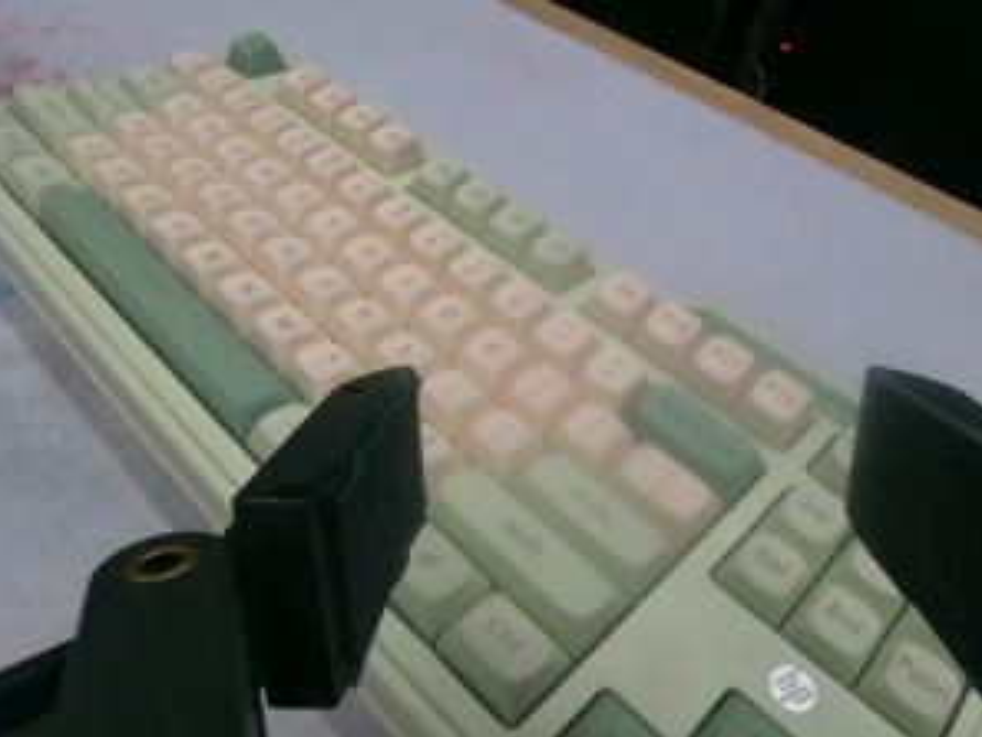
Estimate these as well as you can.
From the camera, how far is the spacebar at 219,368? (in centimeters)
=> Maybe 18.2 centimeters.
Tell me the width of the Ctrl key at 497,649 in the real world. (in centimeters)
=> Best guess: 2.1 centimeters.
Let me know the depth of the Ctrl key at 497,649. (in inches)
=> Maybe 5.6 inches.
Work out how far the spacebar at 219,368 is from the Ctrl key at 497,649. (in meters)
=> That's roughly 0.102 meters.
